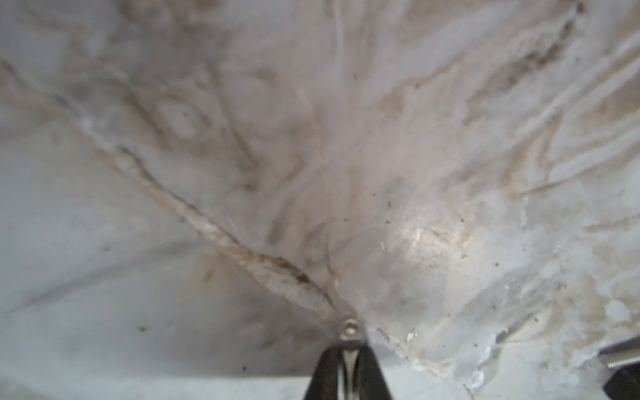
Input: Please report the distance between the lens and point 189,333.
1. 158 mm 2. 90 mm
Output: 2.
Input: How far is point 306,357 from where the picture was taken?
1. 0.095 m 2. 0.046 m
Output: 1.
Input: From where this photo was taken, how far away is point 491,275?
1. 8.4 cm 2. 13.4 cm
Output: 1.
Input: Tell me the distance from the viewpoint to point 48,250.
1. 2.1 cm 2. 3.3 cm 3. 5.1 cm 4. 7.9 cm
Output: 4.
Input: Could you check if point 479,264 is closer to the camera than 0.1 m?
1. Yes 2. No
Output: 1.
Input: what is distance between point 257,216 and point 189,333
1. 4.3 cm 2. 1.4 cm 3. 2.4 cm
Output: 1.
